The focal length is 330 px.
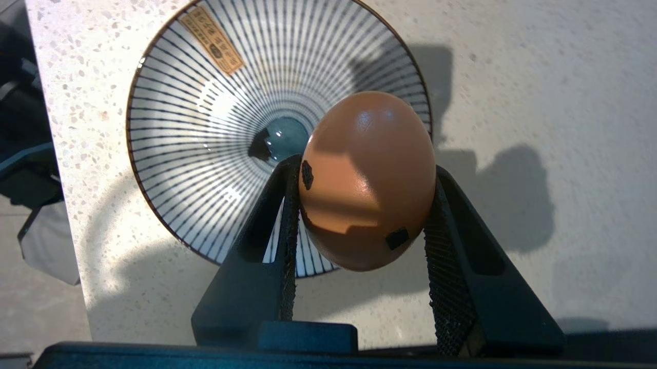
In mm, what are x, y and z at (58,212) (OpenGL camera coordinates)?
(-635, -63, -767)

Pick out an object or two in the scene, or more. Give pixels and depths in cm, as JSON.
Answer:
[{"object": "egg", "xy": [367, 179], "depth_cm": 8.4}, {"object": "striped plate", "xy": [205, 102], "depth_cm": 20.9}]

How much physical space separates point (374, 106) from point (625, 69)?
0.28 meters

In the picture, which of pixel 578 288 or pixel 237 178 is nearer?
pixel 237 178

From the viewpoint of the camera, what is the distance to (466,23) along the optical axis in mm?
226

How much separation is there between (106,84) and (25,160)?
0.75 meters

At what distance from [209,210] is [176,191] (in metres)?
0.03

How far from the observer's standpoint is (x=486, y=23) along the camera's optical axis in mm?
227

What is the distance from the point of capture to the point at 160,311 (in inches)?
9.94

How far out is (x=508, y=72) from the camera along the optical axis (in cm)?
24.0

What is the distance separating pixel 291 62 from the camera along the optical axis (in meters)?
0.21

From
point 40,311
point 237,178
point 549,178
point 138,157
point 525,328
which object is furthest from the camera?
point 40,311

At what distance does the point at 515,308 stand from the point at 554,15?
0.25 metres

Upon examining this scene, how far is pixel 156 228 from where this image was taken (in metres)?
0.23

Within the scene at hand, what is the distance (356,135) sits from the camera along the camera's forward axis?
8.6 centimetres

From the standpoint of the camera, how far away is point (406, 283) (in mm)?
278

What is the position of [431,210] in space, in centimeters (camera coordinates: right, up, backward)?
(3.0, -0.8, -10.0)

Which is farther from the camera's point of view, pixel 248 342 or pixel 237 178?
pixel 237 178
